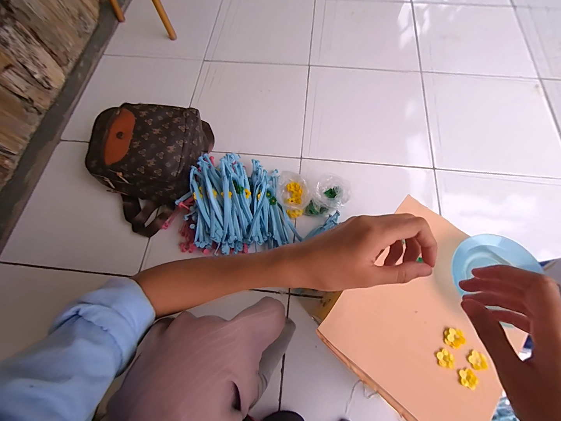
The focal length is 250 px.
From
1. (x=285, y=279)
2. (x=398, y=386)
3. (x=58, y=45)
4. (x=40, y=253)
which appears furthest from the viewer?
(x=58, y=45)

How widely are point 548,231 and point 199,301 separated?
3.204ft

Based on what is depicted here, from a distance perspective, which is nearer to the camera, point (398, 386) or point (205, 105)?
point (398, 386)

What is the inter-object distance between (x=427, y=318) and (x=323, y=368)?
0.302 meters

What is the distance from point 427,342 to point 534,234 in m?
0.690

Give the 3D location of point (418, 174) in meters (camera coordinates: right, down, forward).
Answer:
(0.399, -0.103, 0.709)

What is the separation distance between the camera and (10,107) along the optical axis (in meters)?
0.658

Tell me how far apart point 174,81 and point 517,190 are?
117.8 cm

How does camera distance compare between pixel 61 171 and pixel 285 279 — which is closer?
pixel 285 279

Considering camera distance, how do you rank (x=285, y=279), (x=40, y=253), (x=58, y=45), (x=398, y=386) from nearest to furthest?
(x=285, y=279), (x=398, y=386), (x=40, y=253), (x=58, y=45)

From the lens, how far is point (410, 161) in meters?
0.931

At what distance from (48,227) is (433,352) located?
0.974 m

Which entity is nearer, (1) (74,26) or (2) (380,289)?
(2) (380,289)

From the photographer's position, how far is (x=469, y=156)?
0.839 m

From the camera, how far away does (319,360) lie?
561 mm

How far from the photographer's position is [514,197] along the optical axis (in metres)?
0.781

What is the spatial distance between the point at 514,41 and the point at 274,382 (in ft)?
4.328

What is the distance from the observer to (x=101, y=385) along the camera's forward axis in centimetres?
20.5

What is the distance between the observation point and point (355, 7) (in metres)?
0.986

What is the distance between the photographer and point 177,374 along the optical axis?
21.2 centimetres

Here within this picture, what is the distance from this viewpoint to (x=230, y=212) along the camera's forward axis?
584 millimetres

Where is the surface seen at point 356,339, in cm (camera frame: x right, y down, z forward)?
(11.2, 19.0, 36.2)

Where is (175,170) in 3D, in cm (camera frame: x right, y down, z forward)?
(-26.4, -10.1, 61.6)
